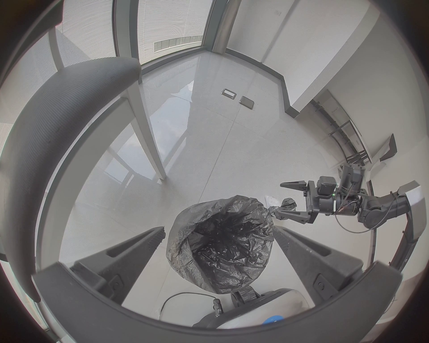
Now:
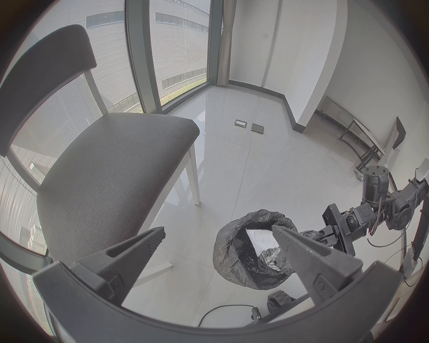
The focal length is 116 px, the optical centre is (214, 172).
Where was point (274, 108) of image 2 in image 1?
[269, 87]
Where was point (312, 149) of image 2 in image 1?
[301, 137]
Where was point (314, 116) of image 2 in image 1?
[309, 106]
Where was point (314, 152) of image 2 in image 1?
[302, 140]
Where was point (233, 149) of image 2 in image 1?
[214, 120]
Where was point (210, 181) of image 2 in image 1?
[181, 153]
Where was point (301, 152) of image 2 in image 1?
[289, 138]
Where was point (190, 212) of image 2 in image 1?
[154, 187]
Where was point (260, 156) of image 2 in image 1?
[243, 133]
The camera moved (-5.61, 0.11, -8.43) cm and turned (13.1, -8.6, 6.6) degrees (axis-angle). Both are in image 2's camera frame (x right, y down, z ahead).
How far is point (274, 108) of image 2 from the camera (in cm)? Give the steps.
Match in image 1: (269, 87)
Lens distortion: too large to triangulate
Depth ≈ 142.3 cm
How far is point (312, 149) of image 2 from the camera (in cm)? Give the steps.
Match in image 1: (301, 137)
Lens distortion: too large to triangulate
Depth ≈ 97.0 cm
